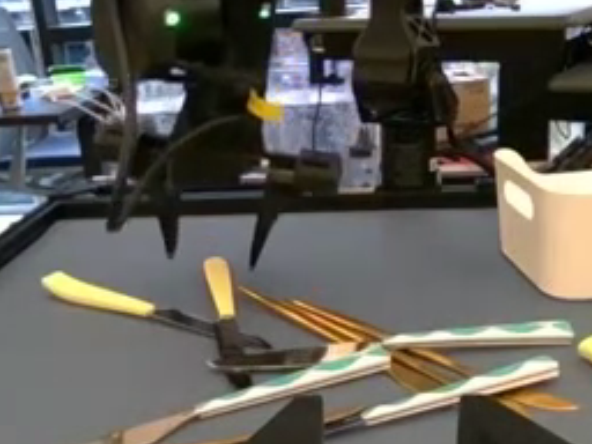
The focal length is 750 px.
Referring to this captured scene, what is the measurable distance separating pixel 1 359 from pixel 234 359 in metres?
0.16

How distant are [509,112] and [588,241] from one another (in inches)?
24.37

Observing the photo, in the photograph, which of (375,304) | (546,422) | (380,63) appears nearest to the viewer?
(546,422)

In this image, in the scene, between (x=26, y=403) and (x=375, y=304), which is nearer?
(x=26, y=403)

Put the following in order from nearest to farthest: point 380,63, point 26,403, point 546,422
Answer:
1. point 546,422
2. point 26,403
3. point 380,63

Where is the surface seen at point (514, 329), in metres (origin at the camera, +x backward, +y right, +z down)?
(-0.464, 0.138, 0.068)

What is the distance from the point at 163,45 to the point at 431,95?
1.048ft

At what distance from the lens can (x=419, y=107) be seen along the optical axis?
0.71m

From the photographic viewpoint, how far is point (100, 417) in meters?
0.42

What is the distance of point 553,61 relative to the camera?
104.3 centimetres

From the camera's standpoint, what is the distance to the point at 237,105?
514mm

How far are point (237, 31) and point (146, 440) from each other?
0.892 ft

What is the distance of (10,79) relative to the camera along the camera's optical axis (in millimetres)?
2078

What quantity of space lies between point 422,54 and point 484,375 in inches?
14.48

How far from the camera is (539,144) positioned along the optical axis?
1085mm

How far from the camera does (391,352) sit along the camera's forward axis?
45.8 centimetres

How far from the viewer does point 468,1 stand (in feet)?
4.01

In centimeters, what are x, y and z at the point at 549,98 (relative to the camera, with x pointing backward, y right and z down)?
(-105.5, 35.5, -17.2)

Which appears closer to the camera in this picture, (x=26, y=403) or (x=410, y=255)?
(x=26, y=403)

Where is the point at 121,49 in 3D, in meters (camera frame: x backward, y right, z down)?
(-0.471, -0.106, -0.104)

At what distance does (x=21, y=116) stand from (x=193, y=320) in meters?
1.65

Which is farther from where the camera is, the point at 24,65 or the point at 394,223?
the point at 24,65

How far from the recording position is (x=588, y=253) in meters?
0.51
